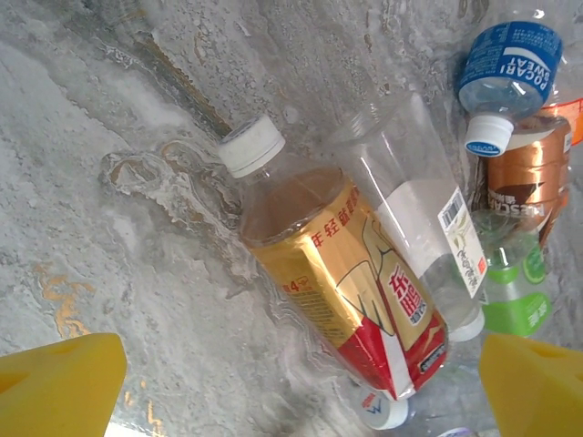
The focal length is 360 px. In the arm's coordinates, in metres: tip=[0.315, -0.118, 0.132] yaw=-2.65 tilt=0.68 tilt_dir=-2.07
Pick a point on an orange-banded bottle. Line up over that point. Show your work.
Orange-banded bottle: at (314, 232)
Where the gripper would land: (176, 267)
Error right in the image ~ 0.045 m
Error up in the image ~ 0.022 m
Image right, in the arm's axes = (cos(yaw), sin(yaw)) = (cos(-2.65), sin(-2.65)) = (-0.882, -0.472)
Image up, in the arm's axes = (-sin(yaw), cos(yaw)) = (0.472, -0.882)
Move = error right * image right + error up * image up = 0.045 * (-0.882, -0.472) + 0.022 * (0.472, -0.882) = (-0.029, -0.041) m
New position = tip + move = (0.315, -0.118) + (-0.029, -0.041) = (0.286, -0.159) m
Length of the move = sqrt((-0.029)**2 + (-0.041)**2) = 0.050 m
Already lined up (within 0.02 m)? 0.050 >= 0.02, so no
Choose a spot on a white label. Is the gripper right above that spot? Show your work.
White label: at (454, 218)
Where the gripper would land: (176, 267)
Error right in the image ~ 0.165 m
Error up in the image ~ 0.022 m
Image right, in the arm's axes = (cos(yaw), sin(yaw)) = (cos(-2.65), sin(-2.65)) = (-0.882, -0.472)
Image up, in the arm's axes = (-sin(yaw), cos(yaw)) = (0.472, -0.882)
Move = error right * image right + error up * image up = 0.165 * (-0.882, -0.472) + 0.022 * (0.472, -0.882) = (-0.135, -0.097) m
New position = tip + move = (0.315, -0.118) + (-0.135, -0.097) = (0.180, -0.215) m
Length of the move = sqrt((-0.135)**2 + (-0.097)**2) = 0.166 m
Lined up (within 0.02 m)? 0.166 >= 0.02, so no
